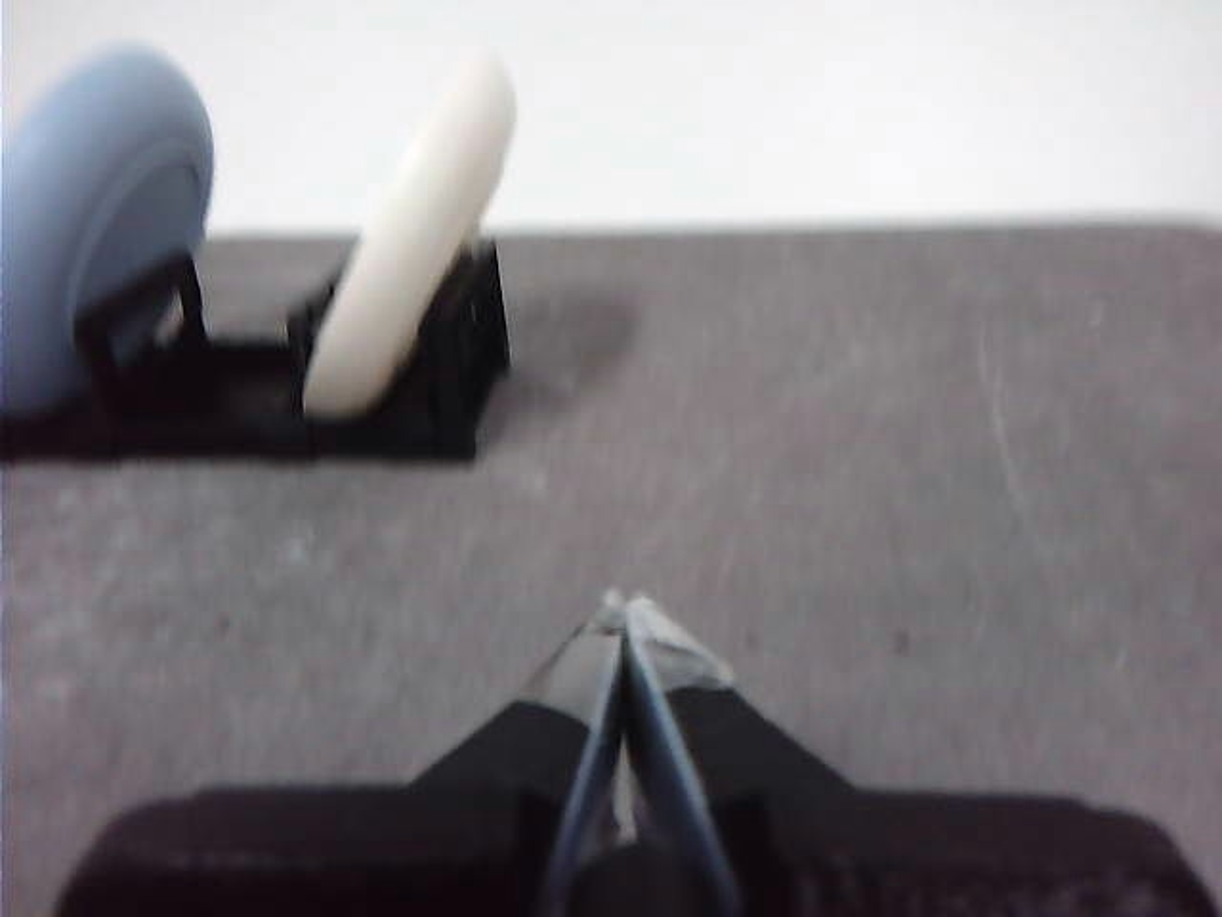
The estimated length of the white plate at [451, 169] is 6.7 inches.
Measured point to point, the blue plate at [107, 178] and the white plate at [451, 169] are 6.2 inches apart.
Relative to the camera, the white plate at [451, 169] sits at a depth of 13.4 inches.
